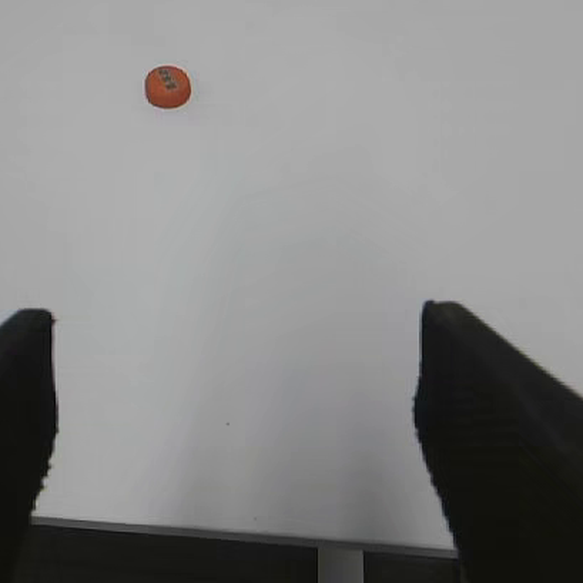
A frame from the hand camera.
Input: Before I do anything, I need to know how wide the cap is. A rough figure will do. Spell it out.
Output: Thirty millimetres
